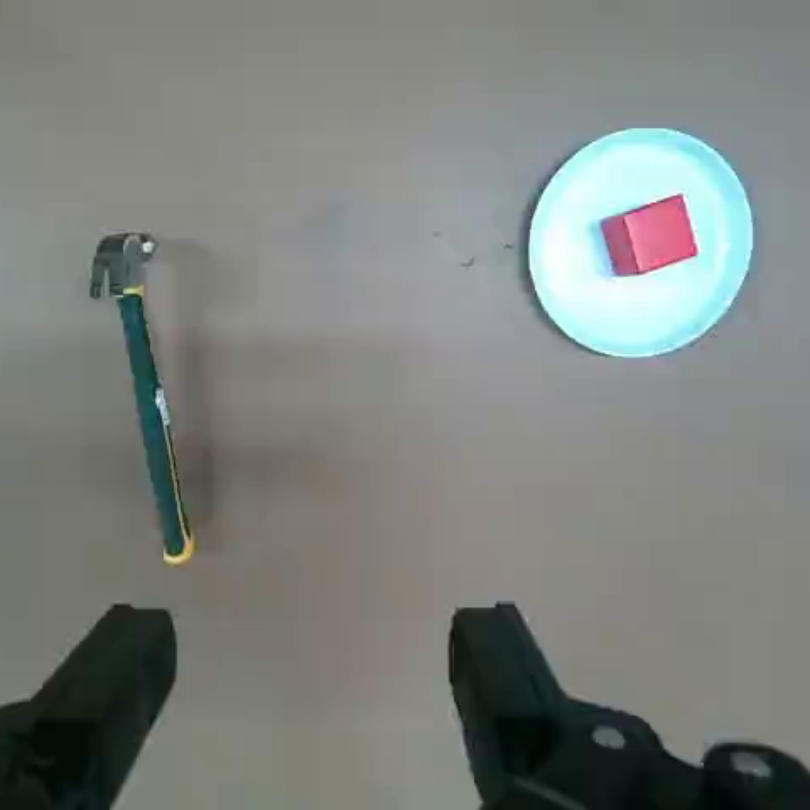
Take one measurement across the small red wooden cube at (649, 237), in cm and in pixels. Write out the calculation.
Physical size ≈ 4.8 cm
Edges: (640, 208), (659, 267)
Size in pixels = √((659 - 640)² + (267 - 208)²) = 62 px
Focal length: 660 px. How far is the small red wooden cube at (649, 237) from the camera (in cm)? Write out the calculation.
Distance = focal length × physical size / size in pixels = 660 × 4.8 / 62 = 51.1 cm
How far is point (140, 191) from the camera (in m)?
0.55
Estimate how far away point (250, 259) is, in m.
0.56
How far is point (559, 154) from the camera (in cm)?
54.2
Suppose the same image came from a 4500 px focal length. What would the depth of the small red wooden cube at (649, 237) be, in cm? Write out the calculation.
Distance = focal length × physical size / size in pixels = 4500 × 4.8 / 62 = 348.4 cm
